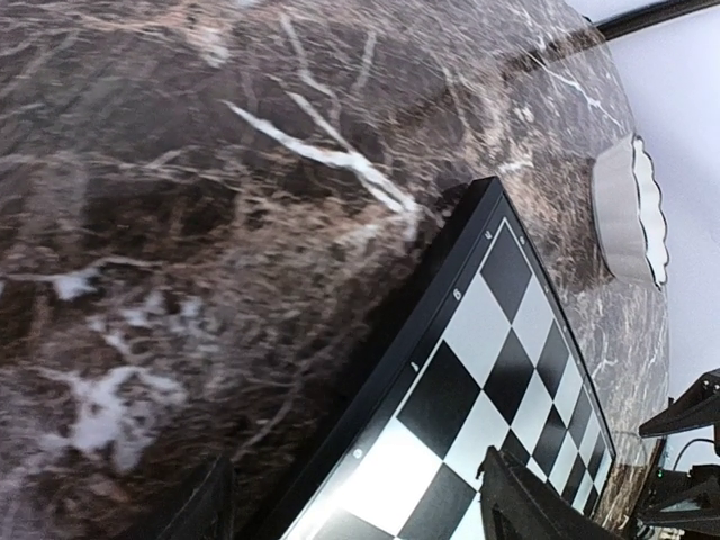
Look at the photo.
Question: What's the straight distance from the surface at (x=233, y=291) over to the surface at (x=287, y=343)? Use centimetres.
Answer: 2.2cm

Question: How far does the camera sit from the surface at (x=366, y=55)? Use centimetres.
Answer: 13.9cm

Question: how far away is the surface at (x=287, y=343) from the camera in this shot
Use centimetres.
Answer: 11.2cm

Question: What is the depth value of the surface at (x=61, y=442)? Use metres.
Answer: 0.072m

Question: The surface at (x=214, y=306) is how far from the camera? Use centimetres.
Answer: 10.0cm

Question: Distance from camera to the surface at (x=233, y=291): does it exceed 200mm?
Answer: no

